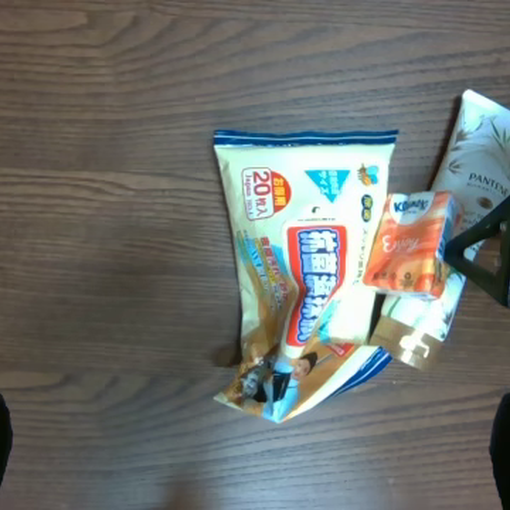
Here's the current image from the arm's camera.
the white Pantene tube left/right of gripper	right
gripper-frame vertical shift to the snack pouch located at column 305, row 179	down 2.3 centimetres
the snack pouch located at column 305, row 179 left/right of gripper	right
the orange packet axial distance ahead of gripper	21.7 centimetres
